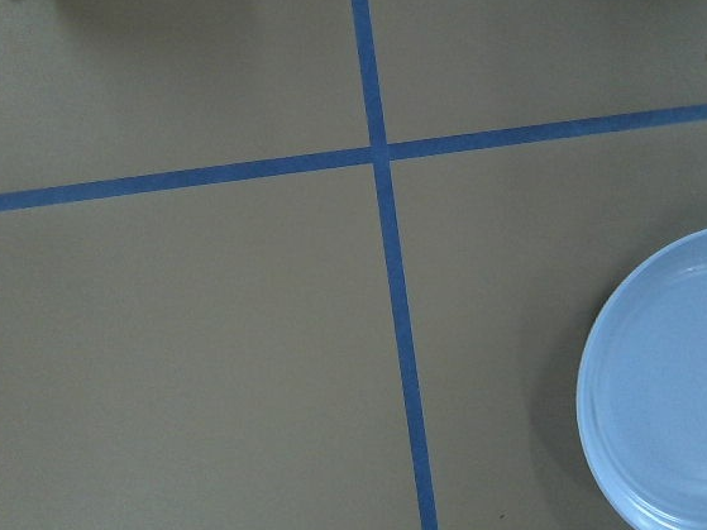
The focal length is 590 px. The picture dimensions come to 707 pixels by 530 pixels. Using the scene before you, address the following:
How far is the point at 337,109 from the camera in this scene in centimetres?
34.9

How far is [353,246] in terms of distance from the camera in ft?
1.15

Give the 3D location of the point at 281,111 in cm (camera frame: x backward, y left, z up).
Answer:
(-34.8, 4.2, 9.0)

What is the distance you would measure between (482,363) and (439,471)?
0.07m

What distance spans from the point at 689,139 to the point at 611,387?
0.517 ft

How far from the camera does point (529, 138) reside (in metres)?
0.35

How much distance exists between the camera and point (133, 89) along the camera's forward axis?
1.137 ft

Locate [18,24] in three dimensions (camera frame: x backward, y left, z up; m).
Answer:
(-0.345, 0.193, 0.138)

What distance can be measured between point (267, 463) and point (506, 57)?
0.28 metres

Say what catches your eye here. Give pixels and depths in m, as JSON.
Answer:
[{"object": "plate", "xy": [696, 404], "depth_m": 0.354}]

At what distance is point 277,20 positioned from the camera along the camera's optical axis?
0.35 metres

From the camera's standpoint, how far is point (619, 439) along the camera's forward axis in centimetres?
34.7

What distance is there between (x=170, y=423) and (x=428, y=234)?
0.623ft

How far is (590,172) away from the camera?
352 millimetres

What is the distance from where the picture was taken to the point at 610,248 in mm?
355
